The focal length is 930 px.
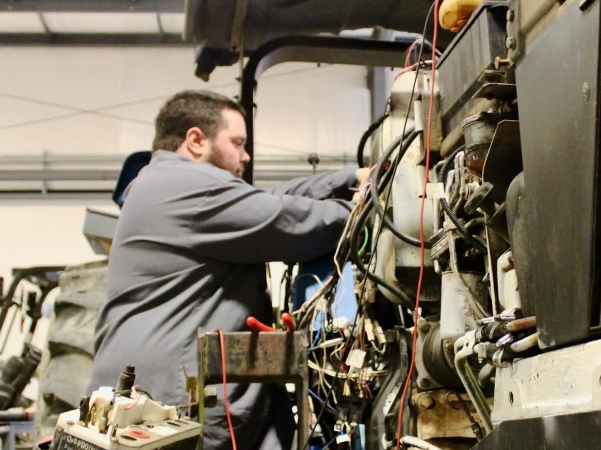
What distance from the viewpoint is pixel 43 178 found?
465 inches

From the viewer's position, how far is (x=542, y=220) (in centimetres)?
140

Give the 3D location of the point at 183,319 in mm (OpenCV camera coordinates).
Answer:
(-344, 281, 2786)

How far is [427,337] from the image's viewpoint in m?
2.07

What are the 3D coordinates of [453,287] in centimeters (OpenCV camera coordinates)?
(32, 13, 193)

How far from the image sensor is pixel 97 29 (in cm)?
1192

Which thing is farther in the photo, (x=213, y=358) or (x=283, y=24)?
(x=283, y=24)

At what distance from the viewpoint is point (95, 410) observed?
141 cm

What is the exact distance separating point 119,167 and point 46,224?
3.76 feet

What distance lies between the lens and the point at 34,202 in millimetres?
11835

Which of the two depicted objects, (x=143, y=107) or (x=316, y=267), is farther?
(x=143, y=107)

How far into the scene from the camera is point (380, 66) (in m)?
3.46

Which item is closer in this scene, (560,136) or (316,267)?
(560,136)

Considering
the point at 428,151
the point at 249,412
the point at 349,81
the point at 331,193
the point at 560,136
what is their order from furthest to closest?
the point at 349,81 > the point at 331,193 > the point at 249,412 > the point at 428,151 > the point at 560,136

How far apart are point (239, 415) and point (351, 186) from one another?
0.88 meters

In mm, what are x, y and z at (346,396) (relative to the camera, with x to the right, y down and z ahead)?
(129, 481, 2585)

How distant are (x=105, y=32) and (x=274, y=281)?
8709 mm

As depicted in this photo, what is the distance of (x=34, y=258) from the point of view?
1171 centimetres

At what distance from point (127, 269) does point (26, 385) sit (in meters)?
5.09

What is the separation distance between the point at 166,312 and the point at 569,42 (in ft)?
5.77

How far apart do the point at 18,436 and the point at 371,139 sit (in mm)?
5228

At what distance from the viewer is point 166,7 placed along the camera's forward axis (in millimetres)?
10832

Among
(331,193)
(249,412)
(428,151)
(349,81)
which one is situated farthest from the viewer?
(349,81)
